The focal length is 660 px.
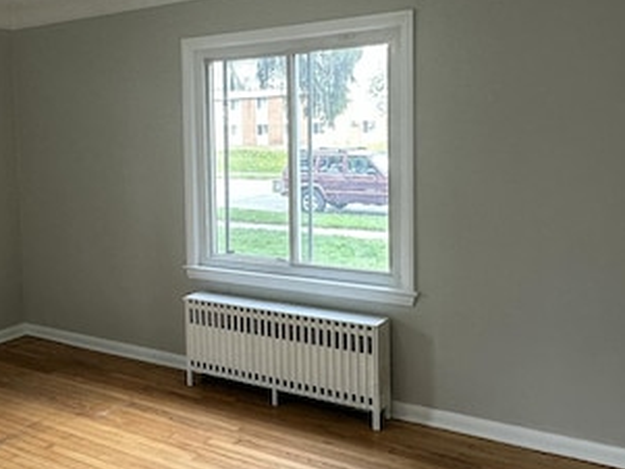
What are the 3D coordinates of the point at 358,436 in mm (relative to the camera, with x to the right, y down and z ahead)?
(202, 990, 3441)

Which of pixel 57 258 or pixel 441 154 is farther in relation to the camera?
pixel 57 258

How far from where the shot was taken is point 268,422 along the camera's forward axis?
11.7 ft

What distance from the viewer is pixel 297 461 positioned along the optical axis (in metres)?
3.17

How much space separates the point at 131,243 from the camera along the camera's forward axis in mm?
4355

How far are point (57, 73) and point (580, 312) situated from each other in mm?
3534

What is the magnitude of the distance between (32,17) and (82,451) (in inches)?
119

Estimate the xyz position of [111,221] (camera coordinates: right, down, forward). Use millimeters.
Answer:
(-1395, -94, 4392)

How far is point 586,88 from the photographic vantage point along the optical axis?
301 centimetres

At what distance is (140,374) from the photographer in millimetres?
4185

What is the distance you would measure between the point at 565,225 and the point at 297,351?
1.48m

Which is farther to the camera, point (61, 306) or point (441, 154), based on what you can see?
point (61, 306)

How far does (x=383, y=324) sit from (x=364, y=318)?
4.5 inches

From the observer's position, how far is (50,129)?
4488 millimetres

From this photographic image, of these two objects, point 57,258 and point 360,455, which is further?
point 57,258

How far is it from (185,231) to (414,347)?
1556 millimetres

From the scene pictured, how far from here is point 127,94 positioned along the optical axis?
4165 mm

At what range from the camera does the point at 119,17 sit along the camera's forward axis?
4.10 metres

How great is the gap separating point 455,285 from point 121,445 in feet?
5.99

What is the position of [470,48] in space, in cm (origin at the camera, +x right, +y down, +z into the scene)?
(74, -90, 320)

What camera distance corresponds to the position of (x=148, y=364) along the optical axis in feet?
14.3
